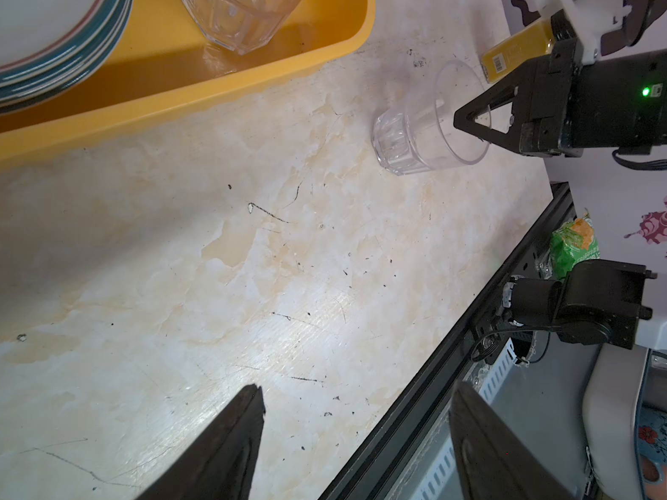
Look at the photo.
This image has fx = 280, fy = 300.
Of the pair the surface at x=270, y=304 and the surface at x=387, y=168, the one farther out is the surface at x=387, y=168.
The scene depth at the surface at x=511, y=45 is 36.5 cm.
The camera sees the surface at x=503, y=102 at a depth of 23.1 cm.
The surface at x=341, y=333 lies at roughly 27.4 cm from the camera.
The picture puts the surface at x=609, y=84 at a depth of 17.5 cm.
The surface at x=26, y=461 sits 17.2 cm from the camera.
